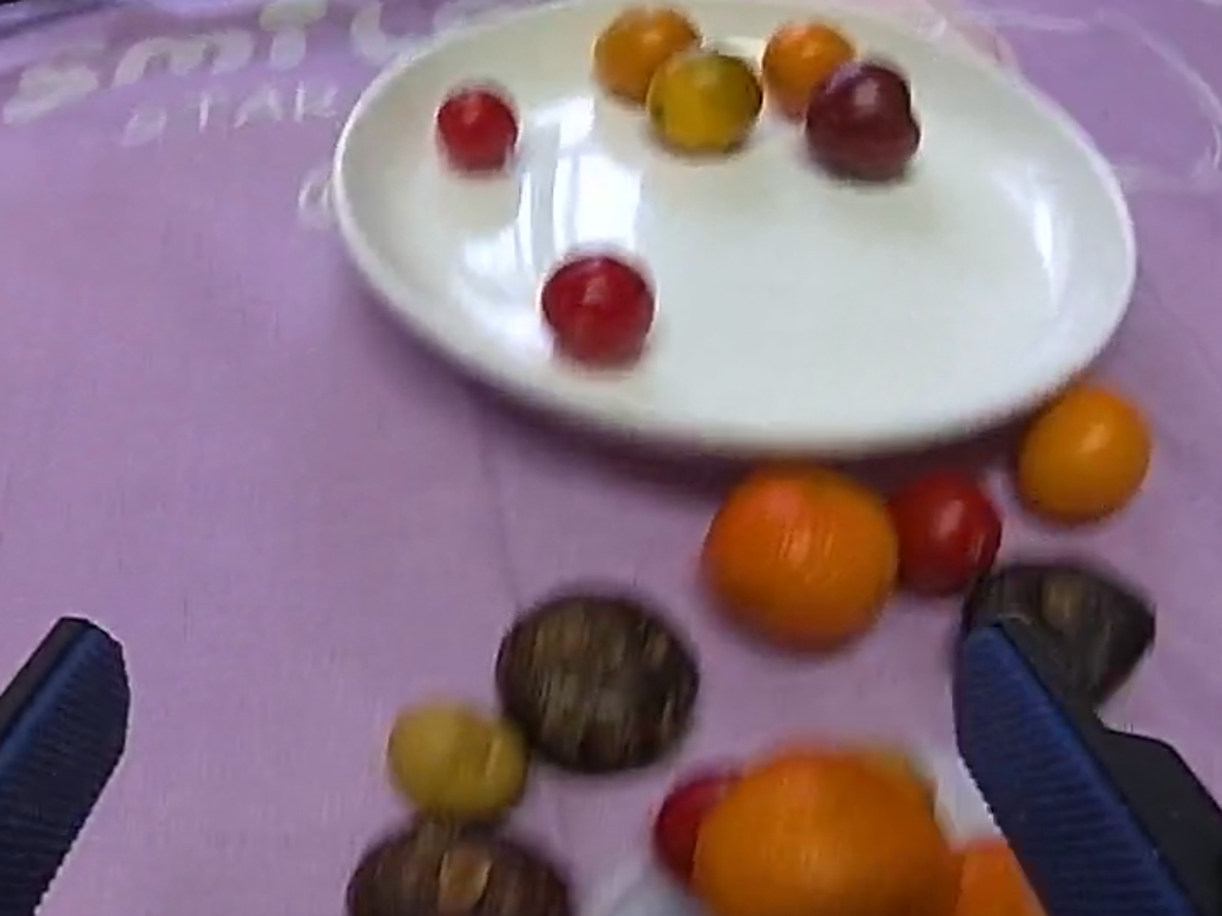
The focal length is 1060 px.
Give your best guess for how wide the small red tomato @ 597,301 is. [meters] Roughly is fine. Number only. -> 0.03
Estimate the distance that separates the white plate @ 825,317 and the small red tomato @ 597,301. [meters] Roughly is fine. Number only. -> 0.08
